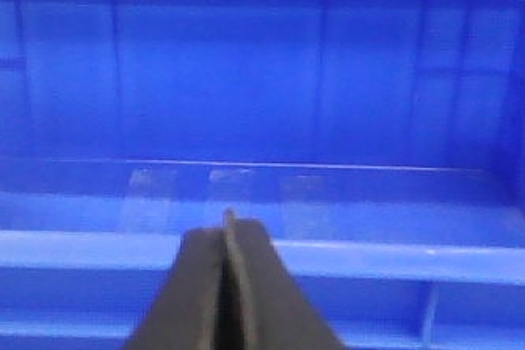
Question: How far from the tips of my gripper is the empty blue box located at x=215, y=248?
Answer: 0.6 inches

